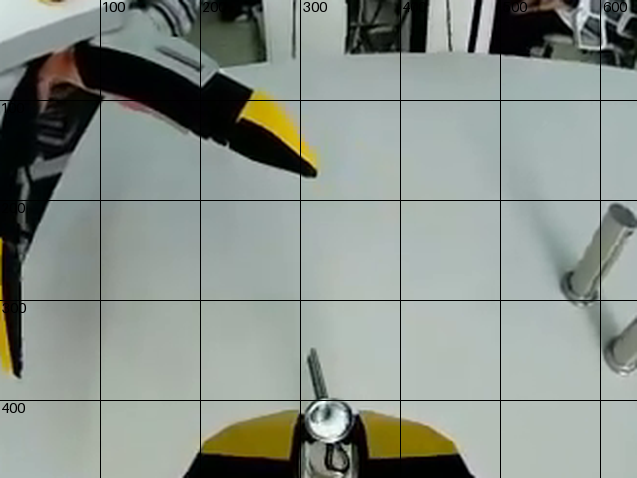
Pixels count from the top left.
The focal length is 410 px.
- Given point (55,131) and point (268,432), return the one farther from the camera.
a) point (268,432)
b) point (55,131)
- b)
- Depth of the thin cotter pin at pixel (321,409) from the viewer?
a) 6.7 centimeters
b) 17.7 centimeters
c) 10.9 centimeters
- c)
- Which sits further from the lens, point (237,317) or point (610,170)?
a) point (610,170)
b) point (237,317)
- a)
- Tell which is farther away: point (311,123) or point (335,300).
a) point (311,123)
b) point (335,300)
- a)
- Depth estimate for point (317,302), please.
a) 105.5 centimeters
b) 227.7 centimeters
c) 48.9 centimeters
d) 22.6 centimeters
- d)
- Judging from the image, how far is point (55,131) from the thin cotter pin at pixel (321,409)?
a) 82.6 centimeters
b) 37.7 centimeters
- a)
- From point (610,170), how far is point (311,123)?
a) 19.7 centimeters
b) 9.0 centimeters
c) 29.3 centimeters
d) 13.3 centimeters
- c)
